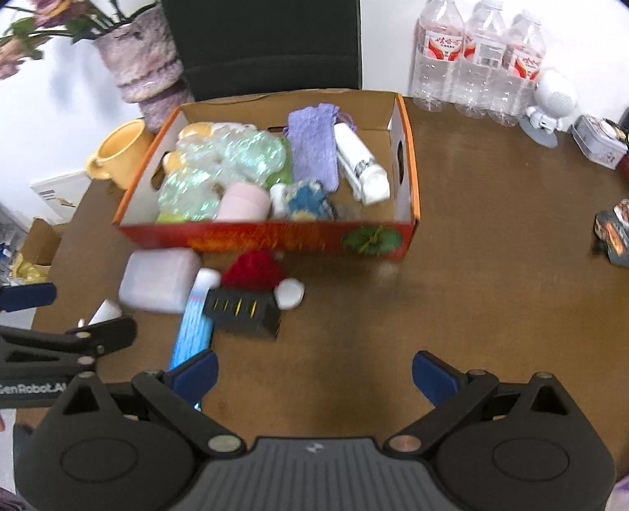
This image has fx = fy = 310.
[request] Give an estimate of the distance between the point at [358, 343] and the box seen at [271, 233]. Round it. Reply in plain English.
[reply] Measured point to point, the point at [358, 343] and the box seen at [271, 233] are 13 cm apart.
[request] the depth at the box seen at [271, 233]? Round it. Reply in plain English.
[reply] From where the picture was taken, the box seen at [271, 233] is about 29 cm away.
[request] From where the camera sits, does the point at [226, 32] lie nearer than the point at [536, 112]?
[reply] Yes.
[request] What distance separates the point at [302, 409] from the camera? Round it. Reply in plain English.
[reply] The range from the camera to the point at [302, 409] is 25 cm.
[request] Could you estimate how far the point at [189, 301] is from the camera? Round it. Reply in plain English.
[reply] The depth at the point at [189, 301] is 29 cm.
